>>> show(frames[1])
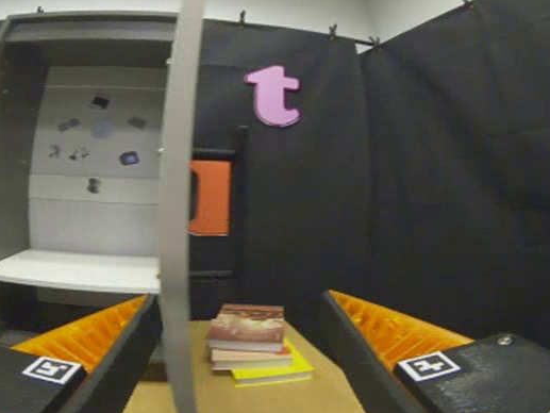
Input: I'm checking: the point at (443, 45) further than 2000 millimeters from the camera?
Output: no
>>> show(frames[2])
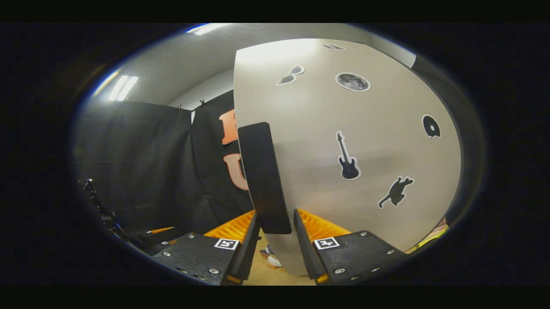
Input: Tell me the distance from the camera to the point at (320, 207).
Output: approx. 144 millimeters
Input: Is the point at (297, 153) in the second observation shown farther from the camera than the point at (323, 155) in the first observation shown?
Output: no
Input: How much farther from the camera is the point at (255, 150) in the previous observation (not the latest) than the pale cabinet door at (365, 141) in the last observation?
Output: 887 millimeters
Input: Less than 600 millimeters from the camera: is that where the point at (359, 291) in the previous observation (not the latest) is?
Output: no
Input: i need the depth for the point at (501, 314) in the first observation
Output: approx. 723 millimeters
